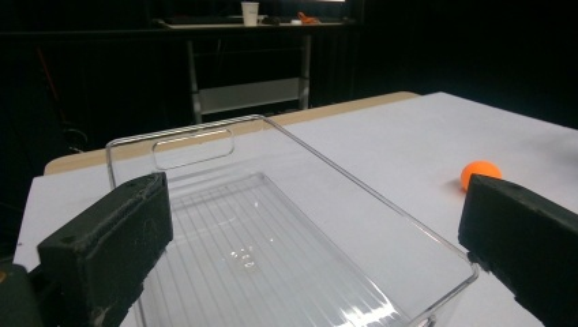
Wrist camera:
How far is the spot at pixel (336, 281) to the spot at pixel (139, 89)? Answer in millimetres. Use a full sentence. The distance separating the spot at pixel (336, 281) and the spot at pixel (139, 89) is roughly 1331 millimetres.
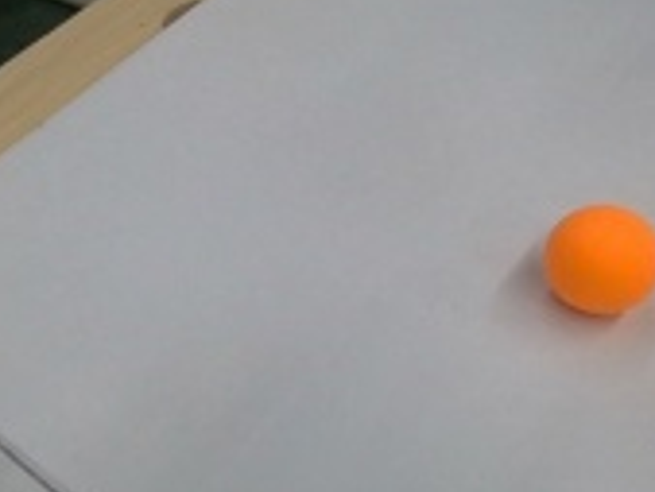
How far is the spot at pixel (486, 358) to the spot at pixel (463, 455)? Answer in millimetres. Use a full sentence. The distance separating the spot at pixel (486, 358) and the spot at pixel (463, 455) is roughly 43 millimetres.
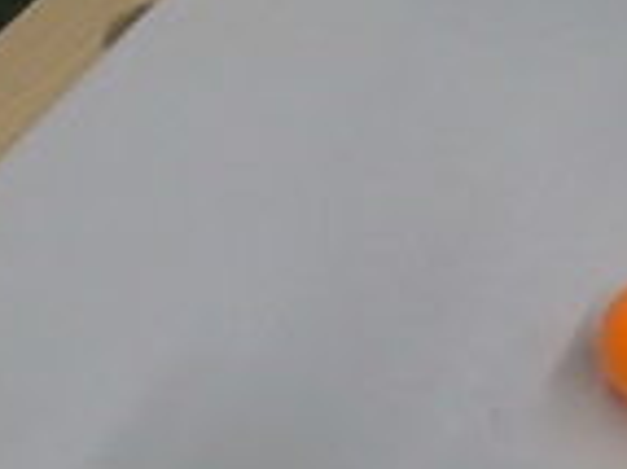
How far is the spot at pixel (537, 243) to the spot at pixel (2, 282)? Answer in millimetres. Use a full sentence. The distance separating the spot at pixel (537, 243) and the spot at pixel (2, 282) is roughly 206 millimetres.
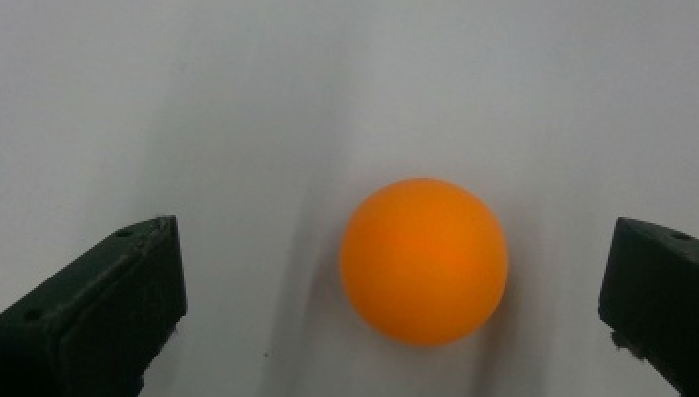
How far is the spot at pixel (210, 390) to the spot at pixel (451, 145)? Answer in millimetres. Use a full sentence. The distance separating the spot at pixel (210, 390) and the spot at pixel (451, 145) is roughly 105 millimetres.
